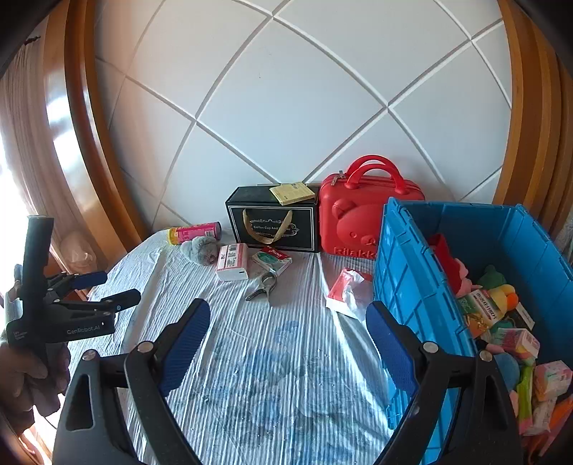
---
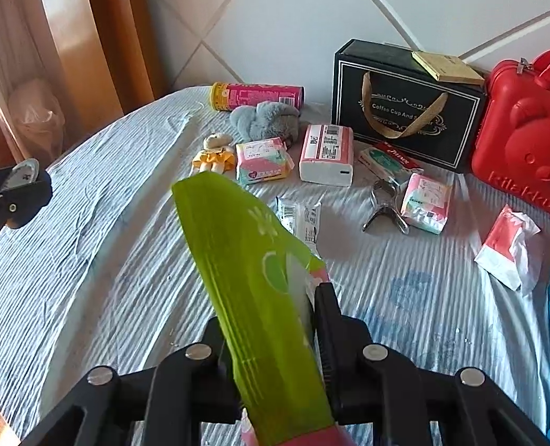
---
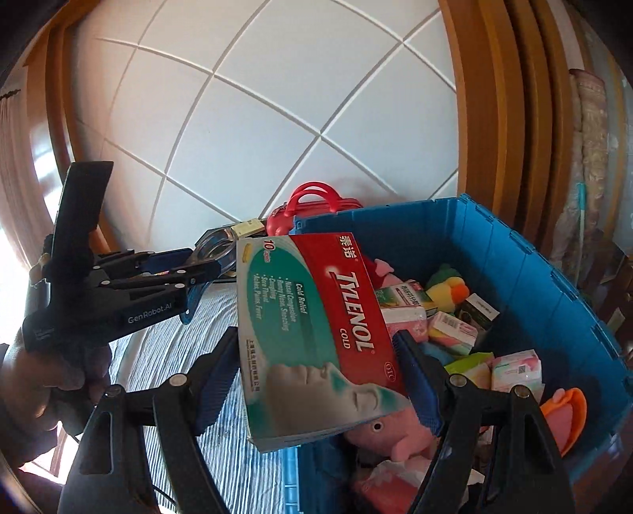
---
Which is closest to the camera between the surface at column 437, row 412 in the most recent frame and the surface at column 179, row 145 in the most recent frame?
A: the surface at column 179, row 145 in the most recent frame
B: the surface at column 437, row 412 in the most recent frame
B: the surface at column 437, row 412 in the most recent frame
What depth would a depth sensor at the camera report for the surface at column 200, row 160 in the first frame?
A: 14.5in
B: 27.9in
B: 27.9in
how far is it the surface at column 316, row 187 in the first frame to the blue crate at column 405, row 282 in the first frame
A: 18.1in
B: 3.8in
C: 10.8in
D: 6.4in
A: 18.1in
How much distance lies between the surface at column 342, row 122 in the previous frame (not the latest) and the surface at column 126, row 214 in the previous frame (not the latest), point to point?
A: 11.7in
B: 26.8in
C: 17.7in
C: 17.7in
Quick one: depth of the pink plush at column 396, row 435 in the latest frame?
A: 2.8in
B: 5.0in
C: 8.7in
C: 8.7in
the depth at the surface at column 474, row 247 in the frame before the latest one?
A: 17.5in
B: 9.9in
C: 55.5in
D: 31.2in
A: 17.5in
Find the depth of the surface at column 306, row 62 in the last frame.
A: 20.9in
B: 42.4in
A: 20.9in
